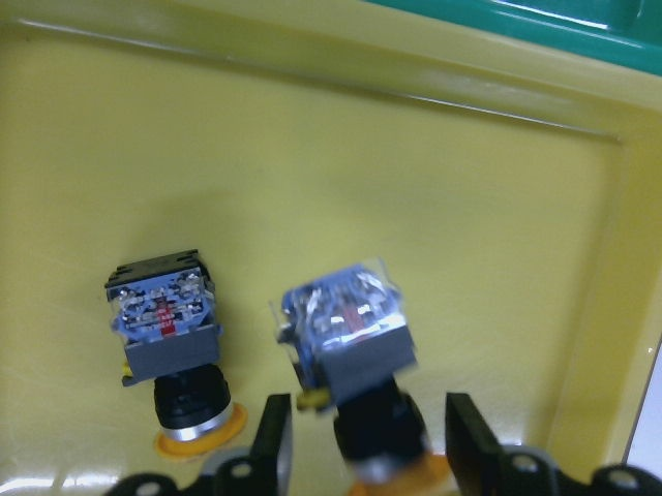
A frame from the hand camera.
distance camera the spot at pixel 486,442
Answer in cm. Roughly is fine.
11
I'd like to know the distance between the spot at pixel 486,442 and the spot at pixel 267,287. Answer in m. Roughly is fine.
0.12
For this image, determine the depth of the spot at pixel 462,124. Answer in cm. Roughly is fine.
22
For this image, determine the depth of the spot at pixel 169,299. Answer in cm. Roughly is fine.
17
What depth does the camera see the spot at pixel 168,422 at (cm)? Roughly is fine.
18
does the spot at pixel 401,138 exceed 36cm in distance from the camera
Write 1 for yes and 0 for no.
0
